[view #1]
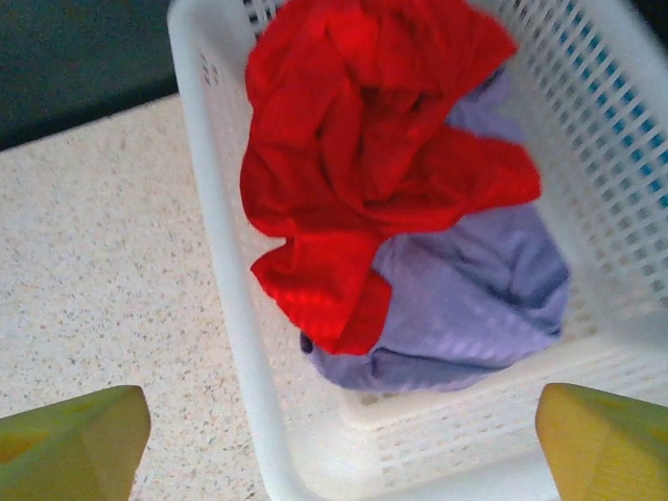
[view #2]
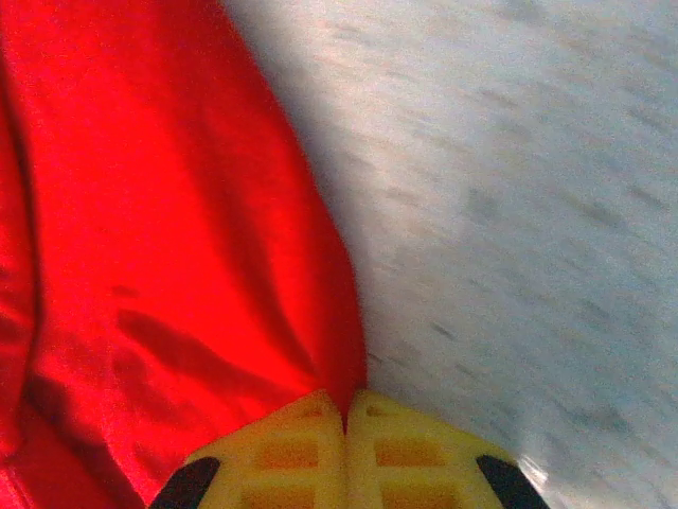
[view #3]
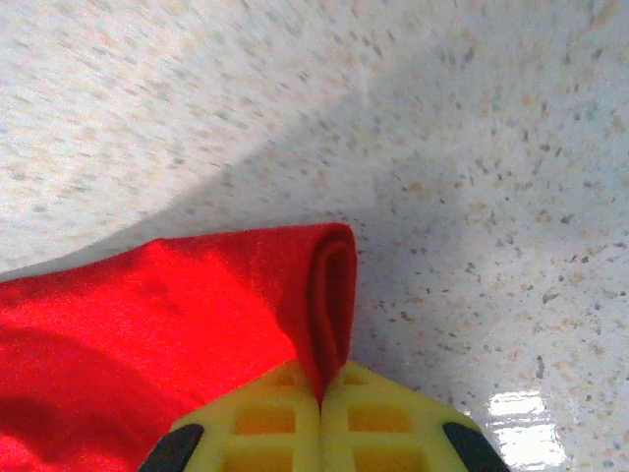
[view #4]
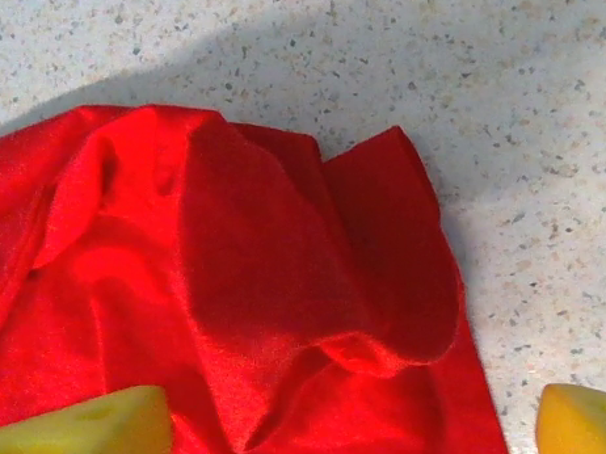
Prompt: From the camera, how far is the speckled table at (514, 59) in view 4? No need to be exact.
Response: 17 centimetres

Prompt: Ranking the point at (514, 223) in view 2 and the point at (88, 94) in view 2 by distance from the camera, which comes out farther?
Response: the point at (88, 94) in view 2

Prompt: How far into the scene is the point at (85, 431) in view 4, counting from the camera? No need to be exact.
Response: 8 centimetres

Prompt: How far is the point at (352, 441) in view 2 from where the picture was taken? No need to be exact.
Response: 7 centimetres

